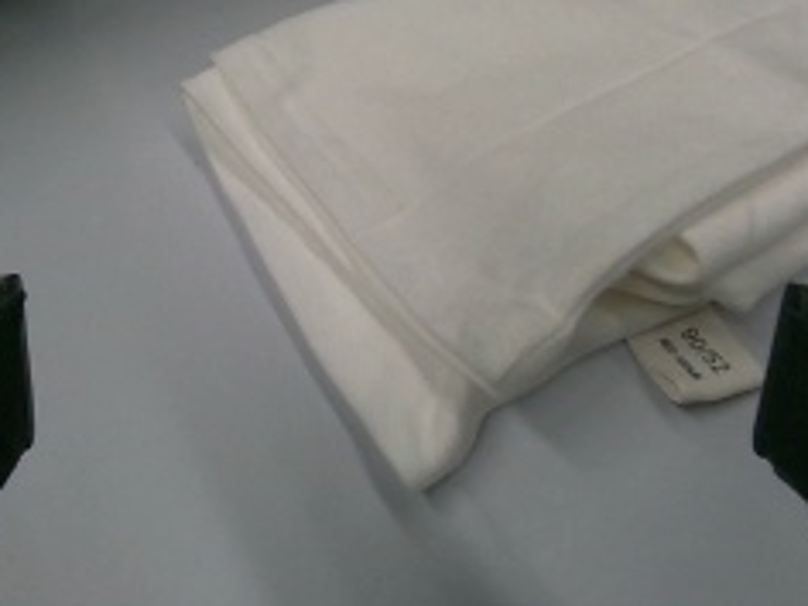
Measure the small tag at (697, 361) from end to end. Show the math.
Real size ≈ 2.1 cm
Opposite edges: (652, 379), (742, 345)
Apparent size = √((742 − 652)² + (379 − 345)²) = 96 px
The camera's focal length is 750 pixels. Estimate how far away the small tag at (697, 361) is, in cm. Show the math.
Distance from the camera = focal length × real size ÷ apparent size = 750 × 2.1 ÷ 96 = 16.4 cm
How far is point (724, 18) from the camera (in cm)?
19.1
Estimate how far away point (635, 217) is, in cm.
15.1
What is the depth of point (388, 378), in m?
0.167
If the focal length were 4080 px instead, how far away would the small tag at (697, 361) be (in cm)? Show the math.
Distance from the camera = focal length × real size ÷ apparent size = 4080 × 2.1 ÷ 96 = 89.2 cm
